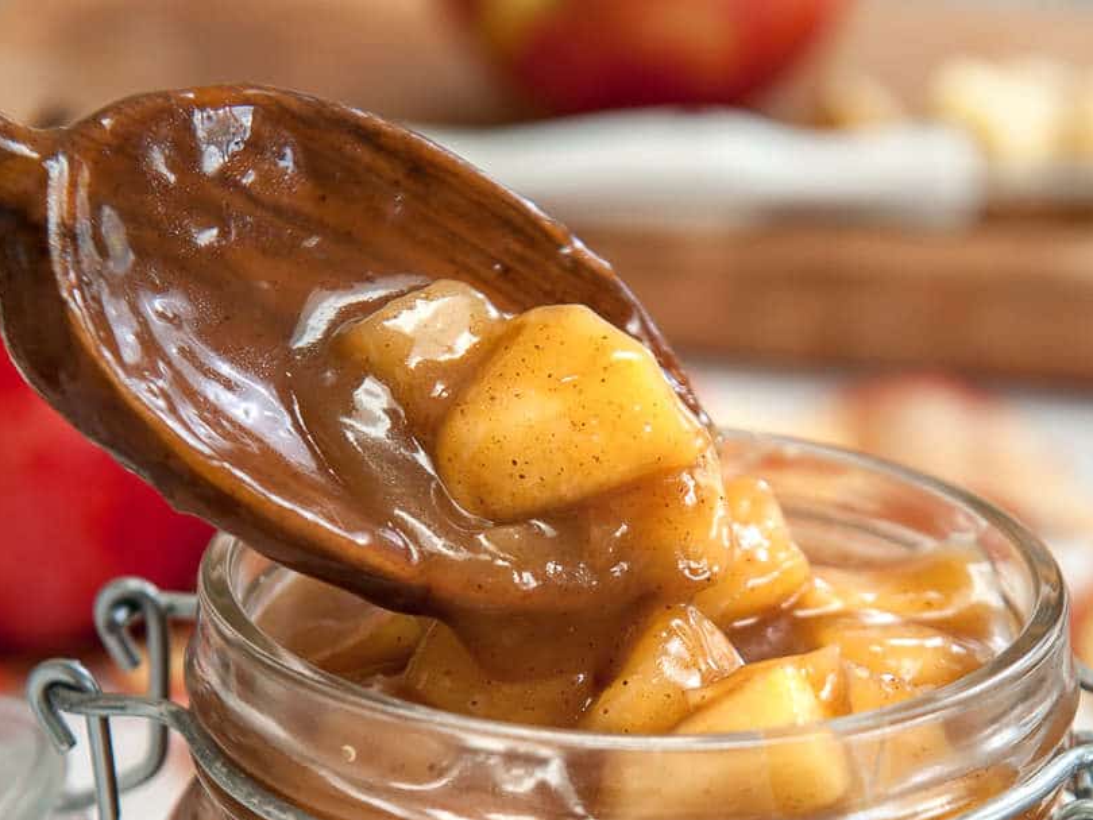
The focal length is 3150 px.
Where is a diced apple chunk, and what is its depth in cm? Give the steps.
Position in the image: (563, 417)
Edge pixels: (436, 455), (671, 386)
Size in the image = sqrt((671 - 436)**2 + (455 - 386)**2) = 245 px
Real size ~ 2.7 cm
Distance = focal length * real size / size in the image = 3150 * 2.7 / 245 = 34.7 cm
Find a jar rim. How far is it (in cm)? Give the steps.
Position in the image: (595, 741)
Edge pixels: (223, 634), (1066, 610)
Size in the image = sqrt((1066 - 223)**2 + (634 - 610)**2) = 843 px
Real size ~ 9.2 cm
Distance = focal length * real size / size in the image = 3150 * 9.2 / 843 = 34.4 cm
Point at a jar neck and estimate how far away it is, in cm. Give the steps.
Position in the image: (607, 776)
Edge pixels: (204, 726), (1035, 769)
Size in the image = sqrt((1035 - 204)**2 + (769 - 726)**2) = 832 px
Real size ~ 8.7 cm
Distance = focal length * real size / size in the image = 3150 * 8.7 / 832 = 32.9 cm
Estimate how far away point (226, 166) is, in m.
0.352
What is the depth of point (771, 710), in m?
0.331
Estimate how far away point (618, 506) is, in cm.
34.7
